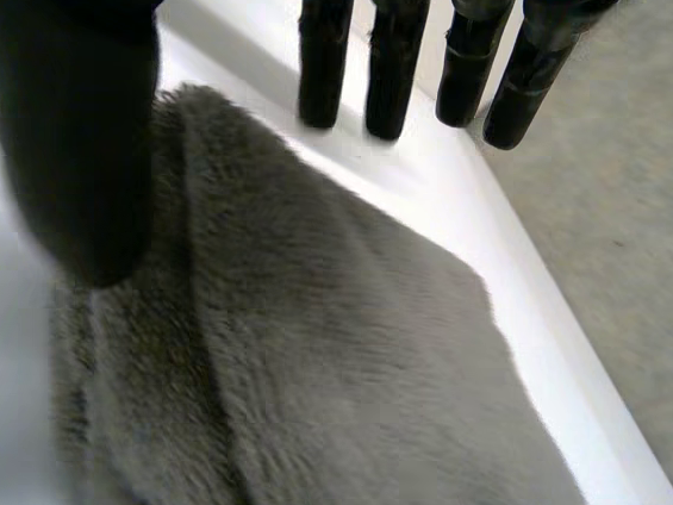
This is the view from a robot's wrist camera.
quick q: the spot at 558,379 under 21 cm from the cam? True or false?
false
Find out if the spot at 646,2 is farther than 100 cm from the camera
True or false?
false
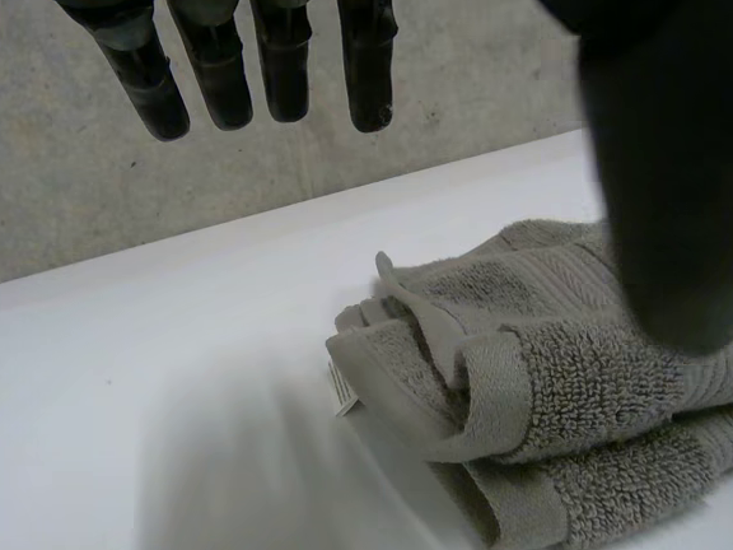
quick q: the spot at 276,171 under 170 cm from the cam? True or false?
true
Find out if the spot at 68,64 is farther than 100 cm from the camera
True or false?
false
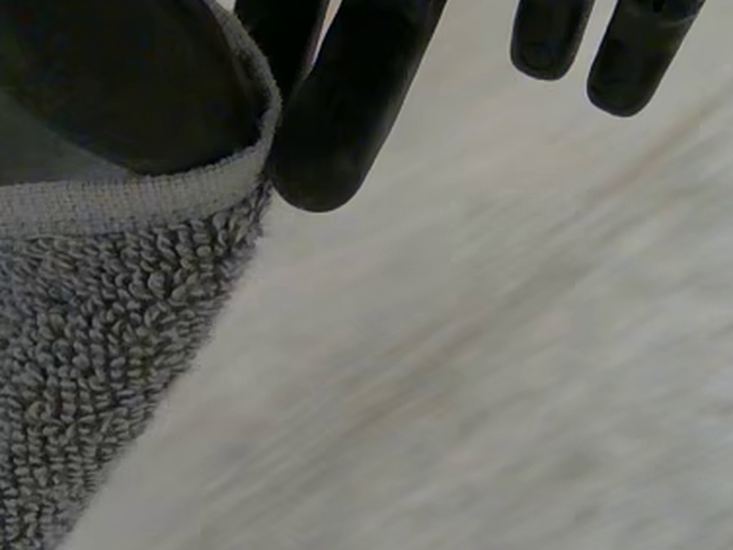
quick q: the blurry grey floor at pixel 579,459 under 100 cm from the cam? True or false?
true
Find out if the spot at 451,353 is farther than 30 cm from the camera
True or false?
true
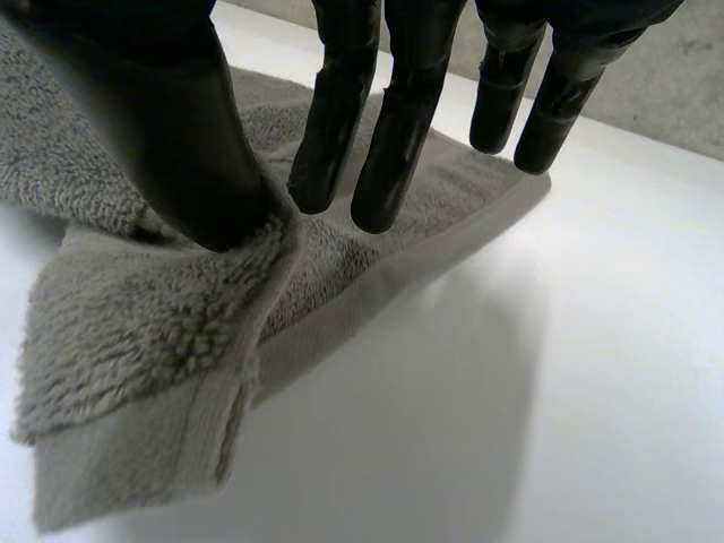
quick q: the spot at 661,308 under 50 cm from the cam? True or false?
true
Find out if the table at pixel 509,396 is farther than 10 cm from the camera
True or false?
true
